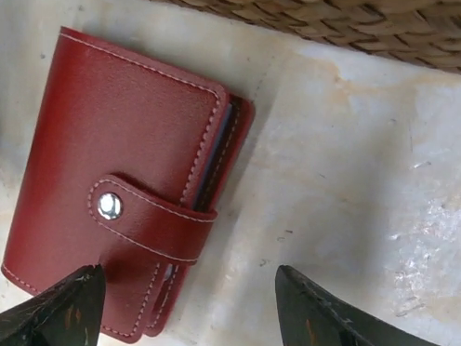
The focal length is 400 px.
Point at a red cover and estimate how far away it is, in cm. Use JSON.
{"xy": [132, 116], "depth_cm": 13.8}
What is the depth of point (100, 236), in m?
0.15
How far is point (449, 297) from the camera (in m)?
0.14
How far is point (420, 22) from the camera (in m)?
0.09
